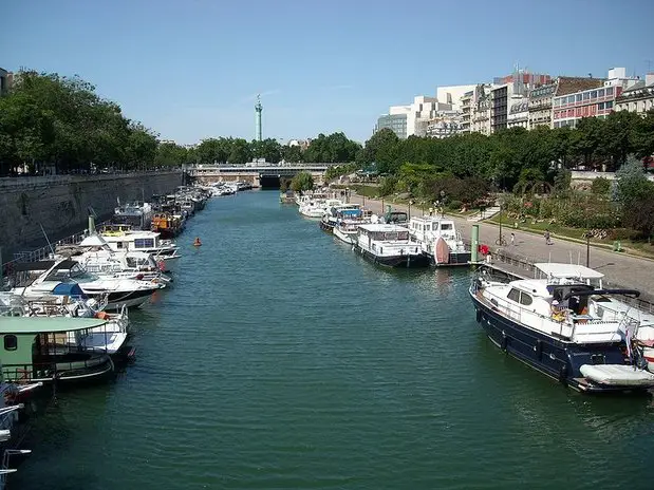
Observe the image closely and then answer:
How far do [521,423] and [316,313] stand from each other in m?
16.5

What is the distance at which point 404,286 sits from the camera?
155 ft

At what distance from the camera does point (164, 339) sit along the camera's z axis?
3356 cm

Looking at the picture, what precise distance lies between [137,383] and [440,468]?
1232 cm

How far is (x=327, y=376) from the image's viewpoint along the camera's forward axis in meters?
28.0

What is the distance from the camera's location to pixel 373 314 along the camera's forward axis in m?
38.6

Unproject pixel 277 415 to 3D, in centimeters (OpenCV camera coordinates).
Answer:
(-163, 561, 2406)

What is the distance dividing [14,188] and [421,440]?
146 feet

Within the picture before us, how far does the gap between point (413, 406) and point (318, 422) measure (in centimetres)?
359

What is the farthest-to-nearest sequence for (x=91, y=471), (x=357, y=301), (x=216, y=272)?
(x=216, y=272), (x=357, y=301), (x=91, y=471)

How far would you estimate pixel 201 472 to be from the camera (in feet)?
66.2

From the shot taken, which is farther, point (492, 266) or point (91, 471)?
point (492, 266)

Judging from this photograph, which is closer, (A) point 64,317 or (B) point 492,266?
(A) point 64,317

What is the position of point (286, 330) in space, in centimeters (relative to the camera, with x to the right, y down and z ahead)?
(-192, 406, 3494)

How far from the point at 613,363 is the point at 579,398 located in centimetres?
168

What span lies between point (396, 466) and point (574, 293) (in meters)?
10.5

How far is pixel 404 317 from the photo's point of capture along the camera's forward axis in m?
38.0

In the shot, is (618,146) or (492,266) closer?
(492,266)

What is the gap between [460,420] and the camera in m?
23.8

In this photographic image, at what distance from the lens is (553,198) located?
227 ft

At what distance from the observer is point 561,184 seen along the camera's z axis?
7617 centimetres

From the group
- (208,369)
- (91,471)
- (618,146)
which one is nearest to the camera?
(91,471)

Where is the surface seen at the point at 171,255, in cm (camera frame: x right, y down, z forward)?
(-1128, 73, 5313)
